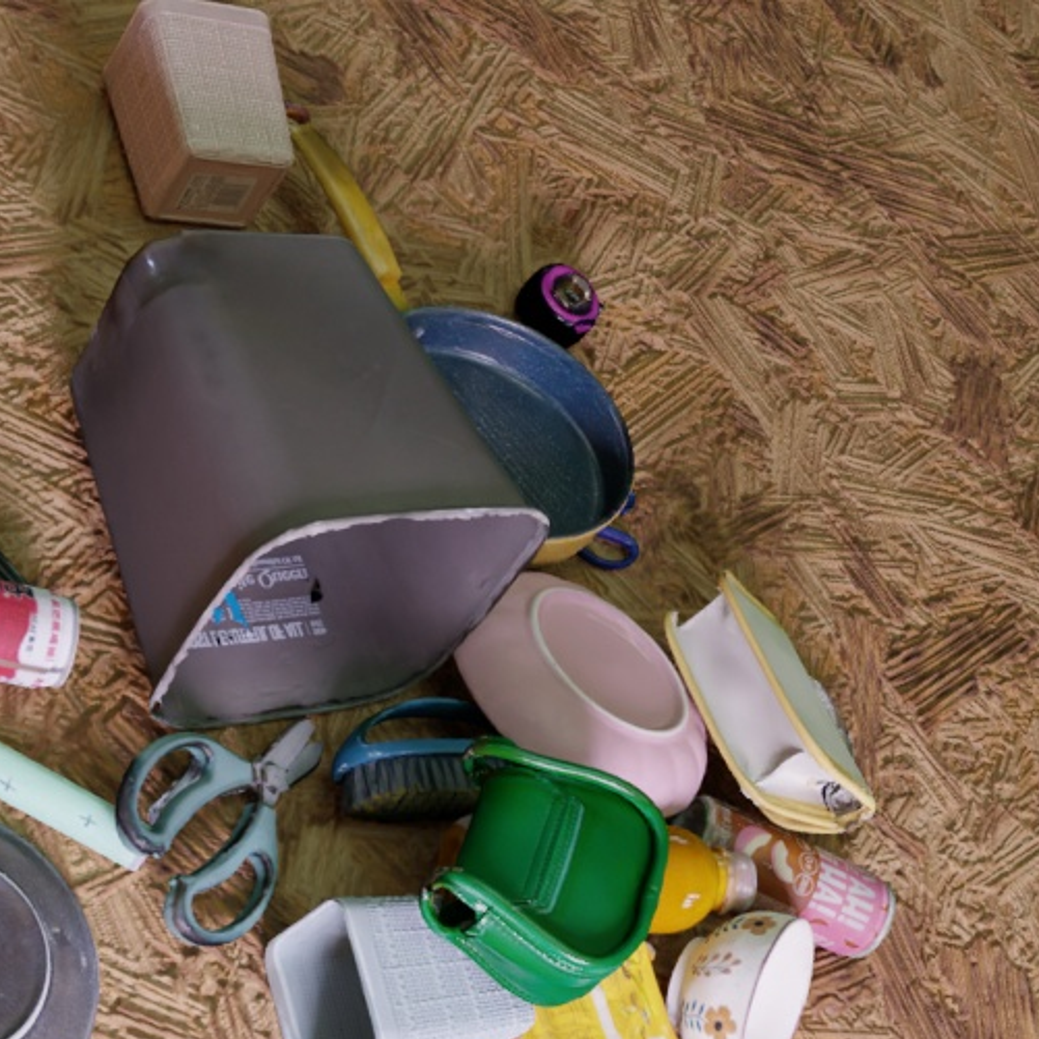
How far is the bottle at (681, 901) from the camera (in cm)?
111.5
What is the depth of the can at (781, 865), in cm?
120.9
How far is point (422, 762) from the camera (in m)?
1.091
